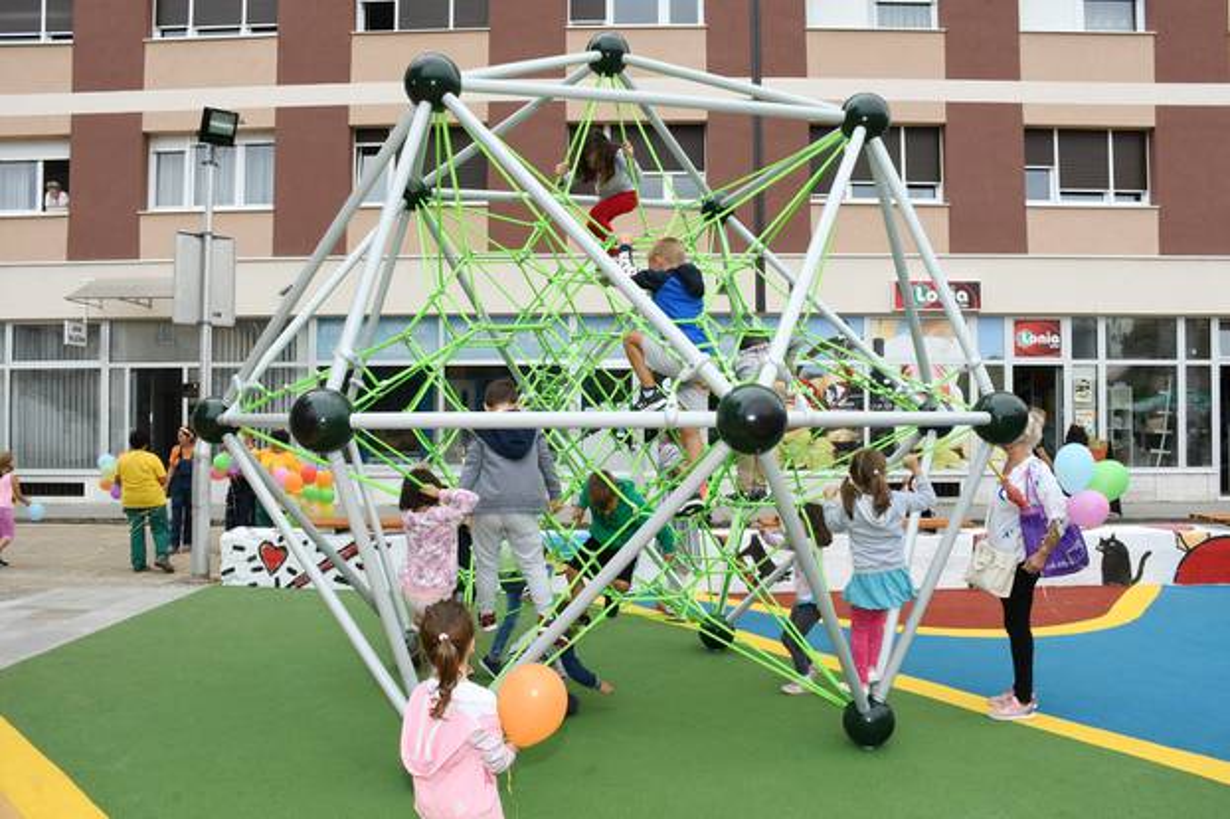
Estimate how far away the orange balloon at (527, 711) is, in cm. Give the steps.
Endpoints: (530, 662), (530, 747)
True span: about 27.4 cm
Apparent span = 747 - 662 = 85 px
Focal length: about 970 px
Distance from the camera = focal length * true span / apparent span = 970 * 27.4 / 85 = 312.7 cm
